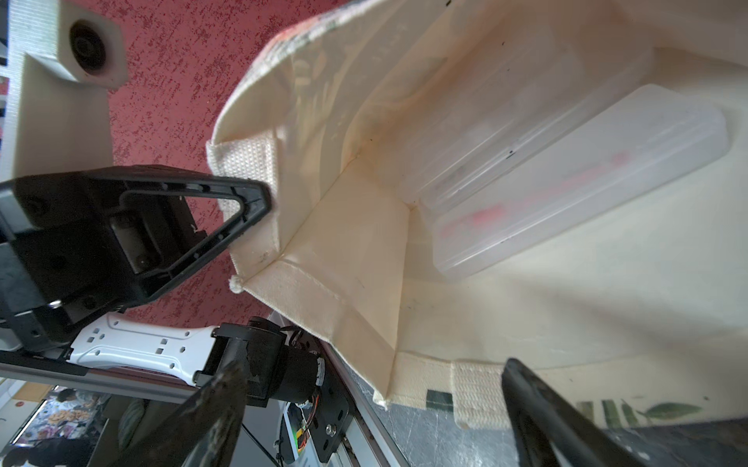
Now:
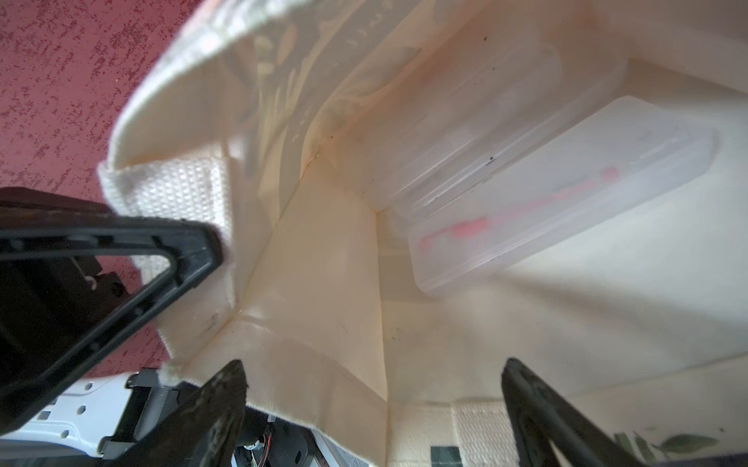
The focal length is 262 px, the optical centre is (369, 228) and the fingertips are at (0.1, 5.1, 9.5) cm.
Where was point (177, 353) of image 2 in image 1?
[241, 271]
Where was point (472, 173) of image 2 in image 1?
[493, 166]
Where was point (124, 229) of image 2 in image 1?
[216, 182]
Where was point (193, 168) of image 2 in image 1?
[255, 144]
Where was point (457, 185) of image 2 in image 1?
[479, 177]
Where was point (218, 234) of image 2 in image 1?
[269, 190]
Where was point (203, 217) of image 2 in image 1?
[260, 178]
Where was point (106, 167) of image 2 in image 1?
[210, 143]
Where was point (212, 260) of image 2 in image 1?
[264, 206]
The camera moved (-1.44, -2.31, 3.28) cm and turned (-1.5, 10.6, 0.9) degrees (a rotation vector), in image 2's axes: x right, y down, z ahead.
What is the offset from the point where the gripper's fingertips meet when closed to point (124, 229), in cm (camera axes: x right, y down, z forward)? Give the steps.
Same point in image 1: (216, 182)
Lens distortion: small, but non-square pixels can throw off triangulation
Depth ≈ 8.2 cm
Right of the camera = (x - centre x) * depth / focal length = (124 - 369) * 8.2 / 262 = -7.7 cm
Down from the camera = (y - centre y) * depth / focal length = (229 - 228) * 8.2 / 262 = 0.0 cm
From the fingertips = (right, down, depth) - fingertips = (-7.7, 0.0, 8.2) - (0.1, 5.1, 9.5) = (-7.8, -5.1, -1.3) cm
Is that point where the fingertips would close? no
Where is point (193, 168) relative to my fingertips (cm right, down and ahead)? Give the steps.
Same point in image 1: (255, 144)
Lens distortion: small, but non-square pixels can throw off triangulation
Depth ≈ 8.3 cm
Right of the camera = (x - centre x) * depth / focal length = (193 - 369) * 8.3 / 262 = -5.6 cm
Down from the camera = (y - centre y) * depth / focal length = (168 - 228) * 8.3 / 262 = -1.9 cm
From the fingertips = (right, down, depth) - fingertips = (-5.6, -1.9, 8.3) - (0.1, 5.1, 9.5) = (-5.7, -7.0, -1.2) cm
Is that point where the fingertips would close? no
